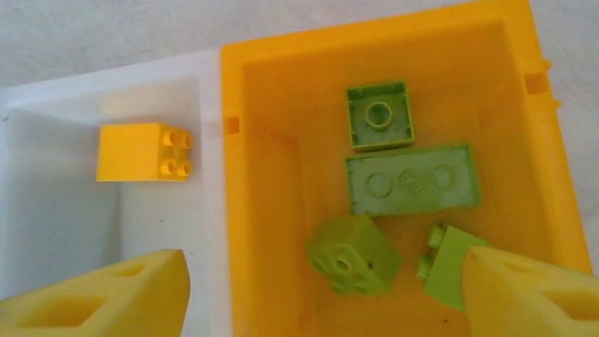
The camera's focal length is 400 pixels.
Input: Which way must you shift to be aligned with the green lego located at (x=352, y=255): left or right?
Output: right
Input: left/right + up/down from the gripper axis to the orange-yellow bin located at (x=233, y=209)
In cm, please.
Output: left 3.3 centimeters, down 2.4 centimeters
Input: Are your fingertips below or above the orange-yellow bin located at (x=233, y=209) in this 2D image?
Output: below
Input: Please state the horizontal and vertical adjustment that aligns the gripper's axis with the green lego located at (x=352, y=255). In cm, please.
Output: right 1.3 centimeters, down 5.0 centimeters
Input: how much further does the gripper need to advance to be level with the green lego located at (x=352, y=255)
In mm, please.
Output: roughly 55 millimeters
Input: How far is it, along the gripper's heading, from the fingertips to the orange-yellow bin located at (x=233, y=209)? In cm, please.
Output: roughly 5.1 centimeters
